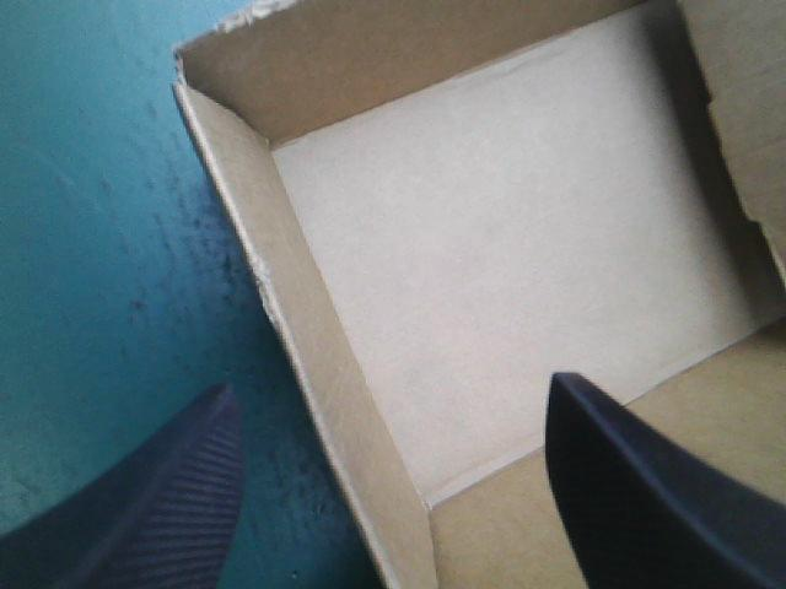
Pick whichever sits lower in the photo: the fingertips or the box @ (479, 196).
the fingertips
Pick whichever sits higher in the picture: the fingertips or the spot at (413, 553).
the fingertips
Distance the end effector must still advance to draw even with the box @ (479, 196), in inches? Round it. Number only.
7
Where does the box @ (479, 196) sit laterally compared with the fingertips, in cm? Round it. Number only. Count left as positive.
-4
